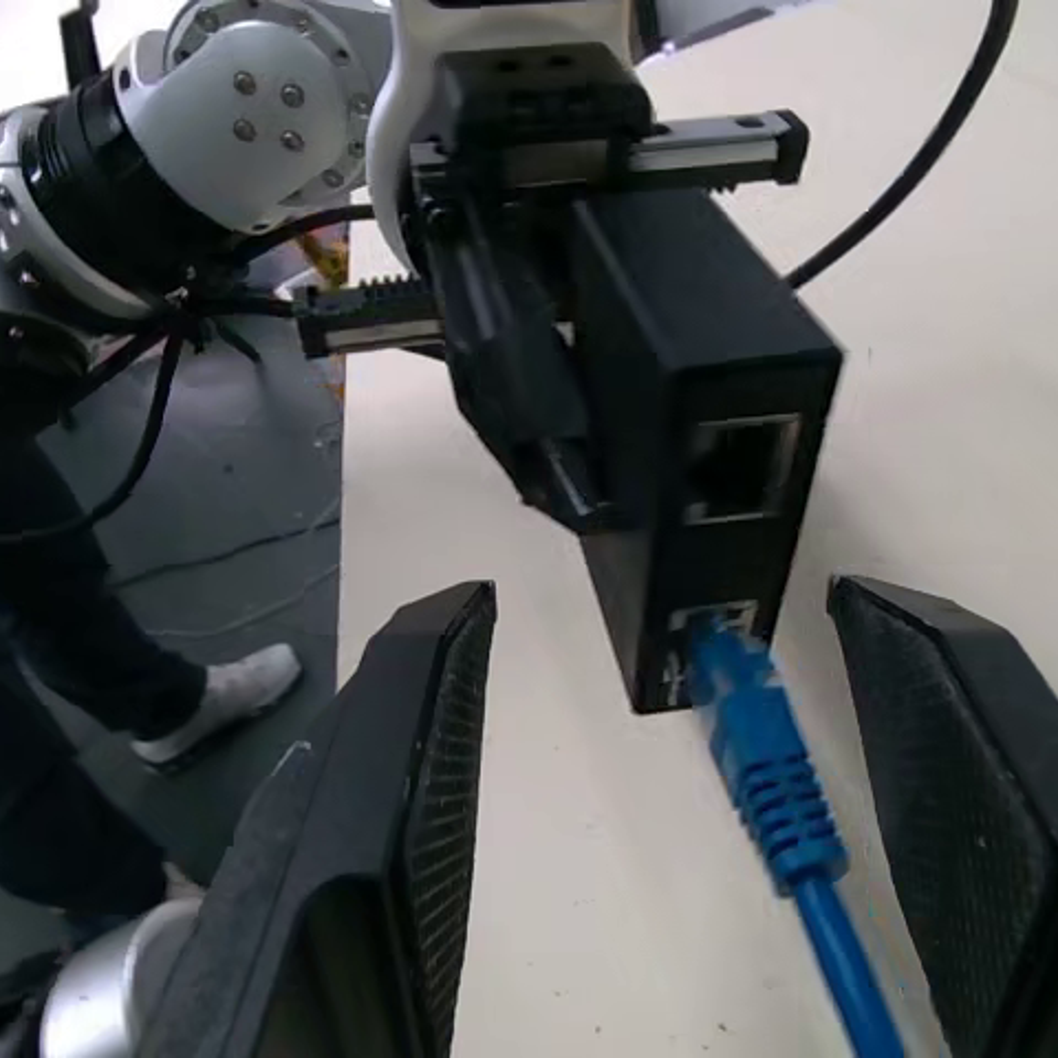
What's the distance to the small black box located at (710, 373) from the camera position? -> I'd say 10 centimeters.
